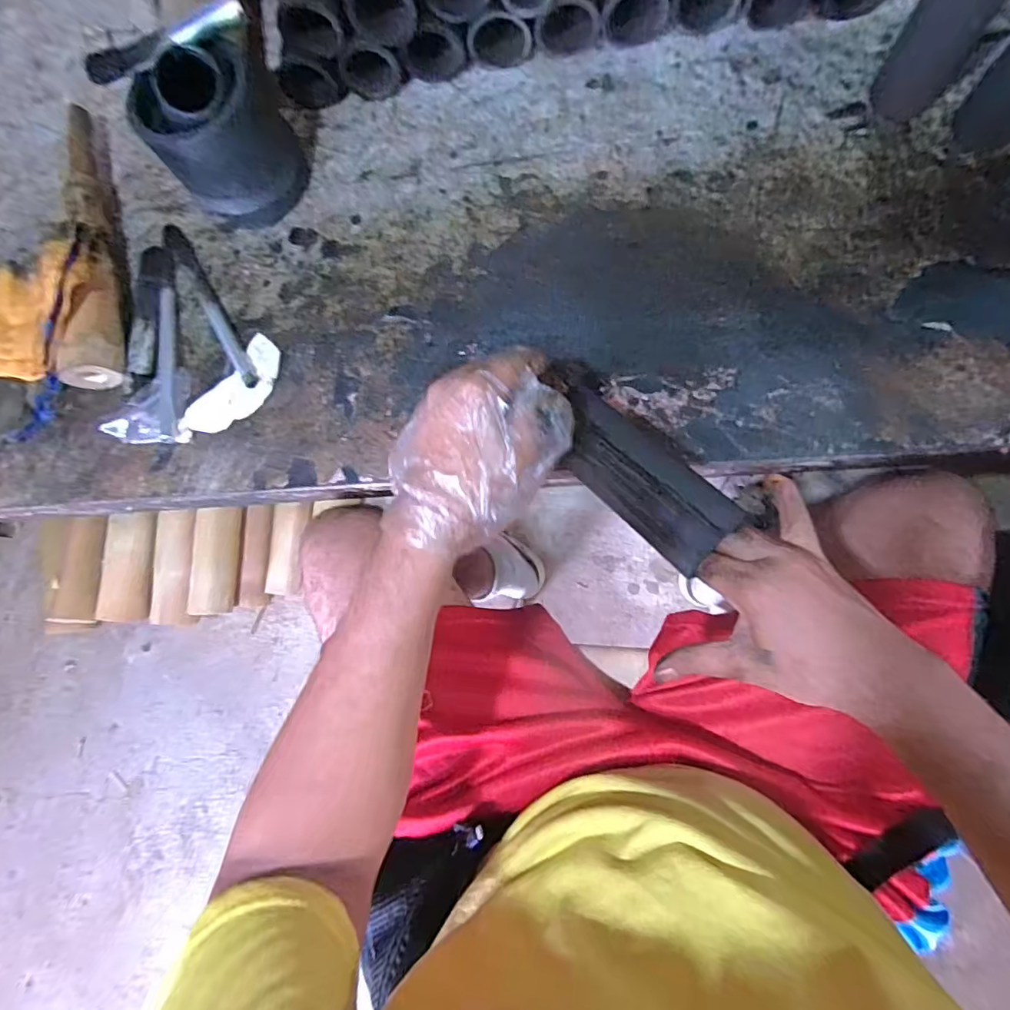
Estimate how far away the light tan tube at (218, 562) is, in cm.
93.3
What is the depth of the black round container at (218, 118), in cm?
45.4
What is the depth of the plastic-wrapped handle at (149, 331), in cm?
49.6
